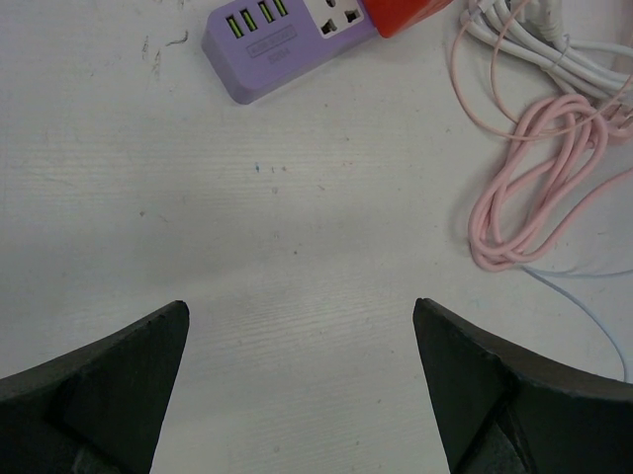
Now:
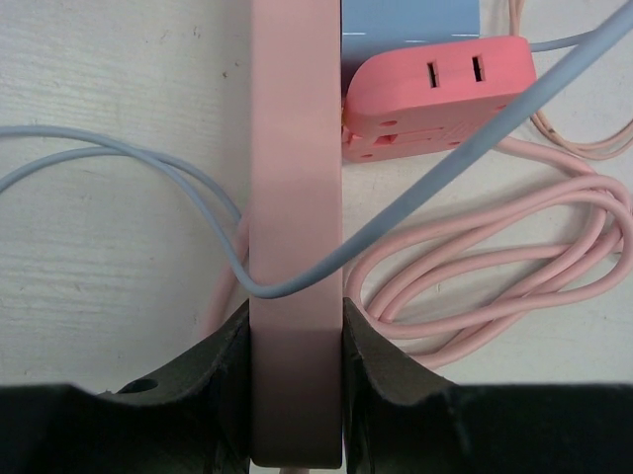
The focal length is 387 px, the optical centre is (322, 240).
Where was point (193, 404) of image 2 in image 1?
on the gripper
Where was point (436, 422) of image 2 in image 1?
on the gripper
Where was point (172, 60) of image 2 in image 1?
[267, 255]
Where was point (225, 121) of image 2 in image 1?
[301, 278]
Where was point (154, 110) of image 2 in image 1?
[264, 285]
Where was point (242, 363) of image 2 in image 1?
on the gripper
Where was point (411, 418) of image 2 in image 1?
on the gripper
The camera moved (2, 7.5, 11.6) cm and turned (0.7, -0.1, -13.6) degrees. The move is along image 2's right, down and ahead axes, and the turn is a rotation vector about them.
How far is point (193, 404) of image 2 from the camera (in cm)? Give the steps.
Same point in image 1: it moves with the camera, so can't triangulate
Estimated depth ~ 6.7 cm
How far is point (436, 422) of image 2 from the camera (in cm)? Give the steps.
Same point in image 1: it moves with the camera, so can't triangulate
Estimated depth ~ 4.3 cm
